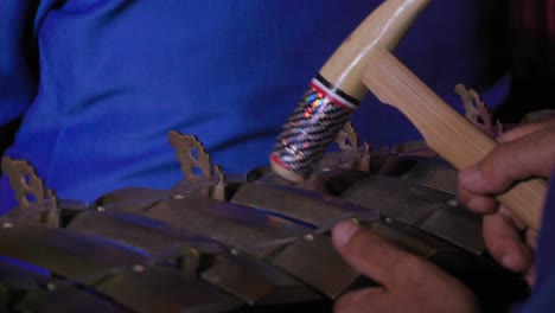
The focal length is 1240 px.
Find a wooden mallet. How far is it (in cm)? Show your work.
Pixel: (446, 129)
Edges: (370, 61), (541, 215)
Size in pixels = √((541 − 370)² + (215 − 61)²) = 230 px
Real size ≈ 16.7 cm
Depth = focal length × real size ÷ size in pixels = 1240 × 16.7 ÷ 230 = 90.0 cm
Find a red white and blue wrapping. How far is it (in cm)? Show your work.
Pixel: (312, 127)
Edges: (285, 168), (338, 89)
Size in pixels = √((338 − 285)² + (168 − 89)²) = 95 px
Real size ≈ 7.1 cm
Depth = focal length × real size ÷ size in pixels = 1240 × 7.1 ÷ 95 = 92.7 cm
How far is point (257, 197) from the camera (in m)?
0.933
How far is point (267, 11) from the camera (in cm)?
107.8
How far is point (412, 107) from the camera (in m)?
0.908
